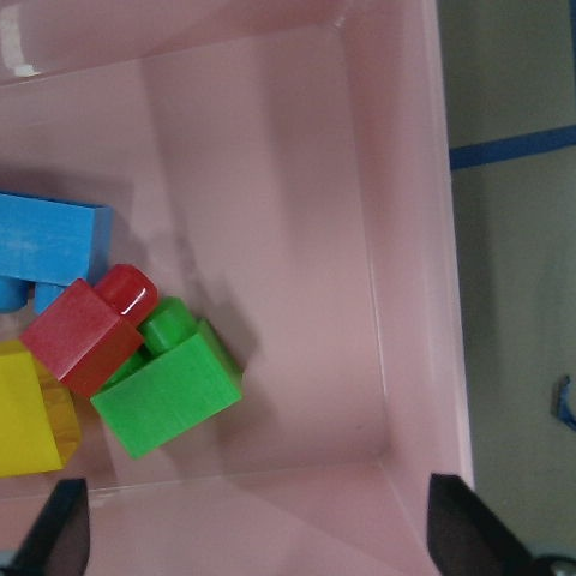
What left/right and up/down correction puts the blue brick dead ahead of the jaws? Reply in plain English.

Slide 0.106 m to the left and 0.068 m up.

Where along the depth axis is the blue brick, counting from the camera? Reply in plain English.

0.255 m.

